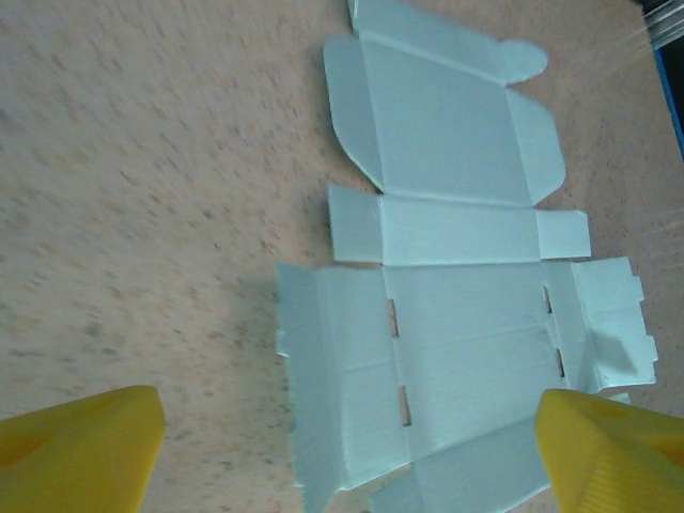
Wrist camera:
> Determine how far the end effector tips are from the blank at column 460, row 321.
[A] 30 centimetres [B] 5 centimetres [C] 17 centimetres [D] 10 centimetres
C
